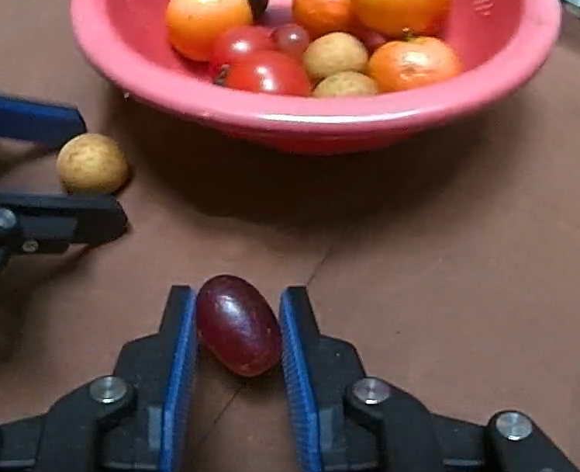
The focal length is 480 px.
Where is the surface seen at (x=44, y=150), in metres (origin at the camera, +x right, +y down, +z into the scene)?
(-0.107, -0.035, 0.185)

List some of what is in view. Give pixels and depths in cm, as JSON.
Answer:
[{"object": "dark red grape", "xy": [239, 326], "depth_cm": 11.4}]

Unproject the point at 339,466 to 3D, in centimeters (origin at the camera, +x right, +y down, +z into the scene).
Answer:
(0.9, 3.8, 7.2)

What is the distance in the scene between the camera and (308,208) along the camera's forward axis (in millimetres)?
167

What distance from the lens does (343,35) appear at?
0.179m

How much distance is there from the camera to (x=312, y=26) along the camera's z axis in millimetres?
191

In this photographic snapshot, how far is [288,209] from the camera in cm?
16.7

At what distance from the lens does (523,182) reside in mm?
170

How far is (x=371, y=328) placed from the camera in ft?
0.478

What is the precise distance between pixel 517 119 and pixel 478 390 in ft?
0.379

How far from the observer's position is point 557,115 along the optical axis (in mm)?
186

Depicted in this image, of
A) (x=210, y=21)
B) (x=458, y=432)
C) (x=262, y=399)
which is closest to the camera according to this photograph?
(x=458, y=432)

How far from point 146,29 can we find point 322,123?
118 mm

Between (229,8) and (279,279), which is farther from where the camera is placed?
(229,8)

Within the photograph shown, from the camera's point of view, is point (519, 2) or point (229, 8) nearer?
point (519, 2)

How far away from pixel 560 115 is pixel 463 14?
6.4 centimetres

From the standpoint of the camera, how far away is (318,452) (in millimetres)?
74

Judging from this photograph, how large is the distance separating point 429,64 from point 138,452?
0.151 meters
